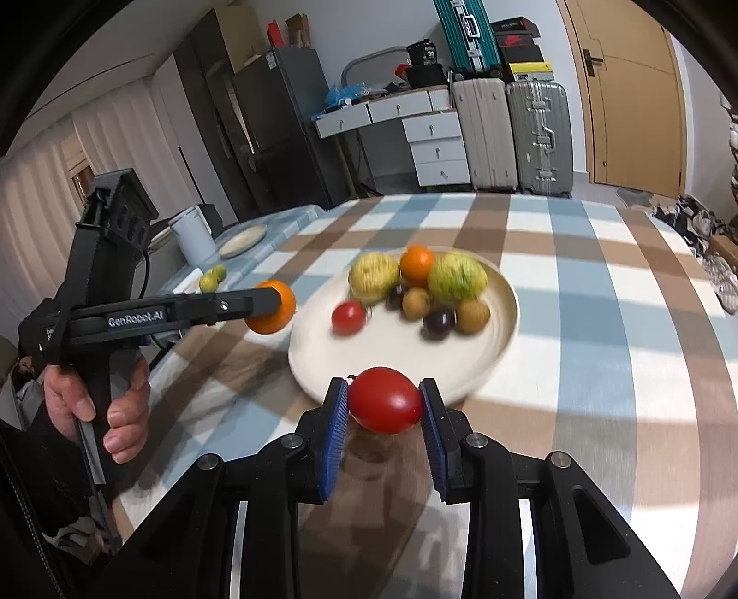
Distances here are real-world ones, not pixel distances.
Going straight from the point at column 389, row 283 to the point at column 514, row 116 covers 5 ft.
For the point at column 514, row 116 versus the point at column 389, row 283, the deeper object is the point at column 514, row 116.
The point at column 502, row 153 lies at roughly 5 ft from the camera.
The depth of the point at column 533, row 183 is 5 ft.
The estimated depth of the point at column 360, row 145 from the camera is 7 ft.
